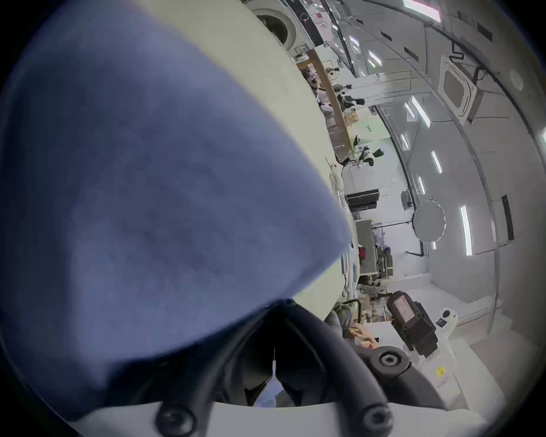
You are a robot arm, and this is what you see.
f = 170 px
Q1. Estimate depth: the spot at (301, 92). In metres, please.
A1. 0.49

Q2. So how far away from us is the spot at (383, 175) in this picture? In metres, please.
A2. 3.94

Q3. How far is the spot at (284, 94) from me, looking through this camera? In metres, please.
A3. 0.29

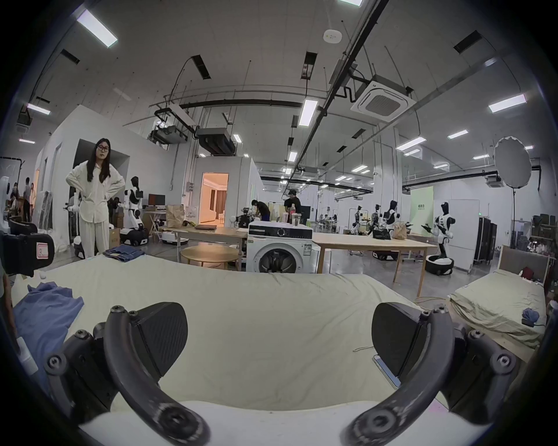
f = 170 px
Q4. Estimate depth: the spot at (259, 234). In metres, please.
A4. 1.44

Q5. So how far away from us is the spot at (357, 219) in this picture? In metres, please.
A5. 6.20

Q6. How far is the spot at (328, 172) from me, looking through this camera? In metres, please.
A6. 8.34

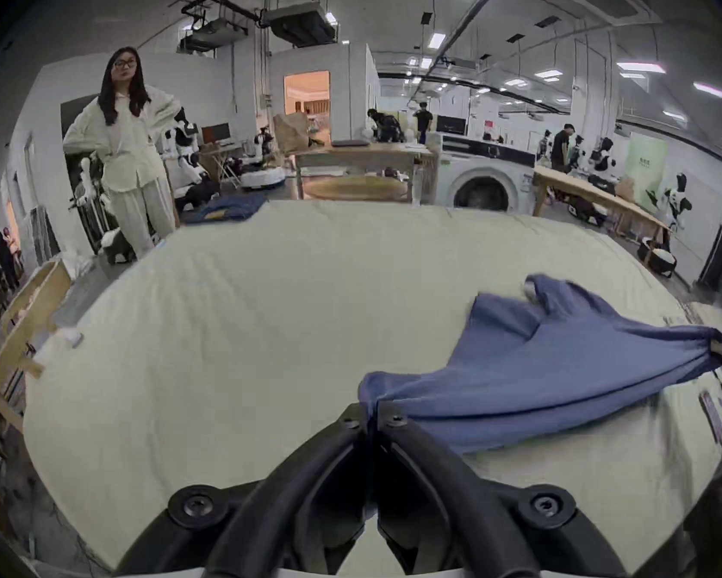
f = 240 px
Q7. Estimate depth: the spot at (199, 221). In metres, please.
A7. 0.73

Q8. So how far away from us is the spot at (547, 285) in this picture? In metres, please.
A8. 0.39

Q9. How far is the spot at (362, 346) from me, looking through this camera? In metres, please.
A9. 0.34

